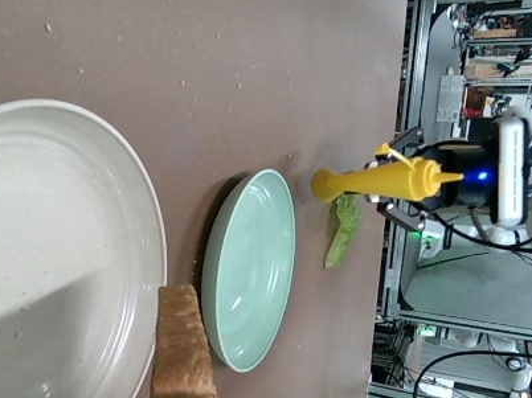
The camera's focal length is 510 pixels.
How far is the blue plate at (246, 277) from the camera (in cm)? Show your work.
Actual size ≈ 19.1 cm
Opposite edges: (231, 366), (264, 171)
Apparent size = sqrt((264 - 231)^2 + (366 - 171)^2) = 198 px
Distance = focal length * actual size / apparent size = 510 * 19.1 / 198 = 49.2 cm
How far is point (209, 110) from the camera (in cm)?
41.9
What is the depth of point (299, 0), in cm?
56.5
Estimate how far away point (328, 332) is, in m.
0.953
